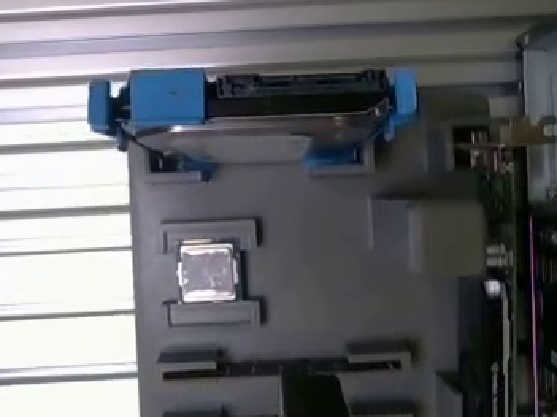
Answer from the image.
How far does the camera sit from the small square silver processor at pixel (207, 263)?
It's about 359 mm away.
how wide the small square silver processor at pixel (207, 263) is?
34 mm or so.
